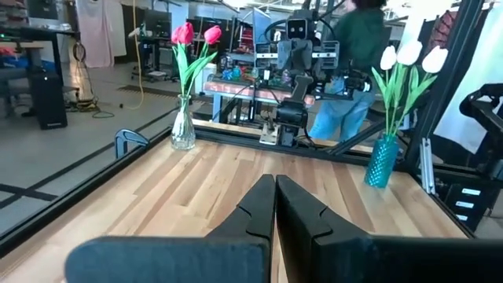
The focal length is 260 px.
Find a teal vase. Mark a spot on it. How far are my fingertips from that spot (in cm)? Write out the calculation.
Where the fingertips would meet: at (276, 188), depth ≈ 11.0 cm
Teal vase: at (382, 160), depth ≈ 61.4 cm
Ahead = object depth − fingertip depth = 61.4 − 11.0 = 50.4 cm
Right of the fingertips ≈ 30.3 cm
Down from the fingertips ≈ 2.2 cm
Distance = √(ahead² + right² + down²) = √(50.4² + 30.3² + 2.2²) = 58.8 cm
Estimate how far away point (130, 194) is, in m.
0.491
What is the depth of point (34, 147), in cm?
238.2
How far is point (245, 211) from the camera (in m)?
0.071
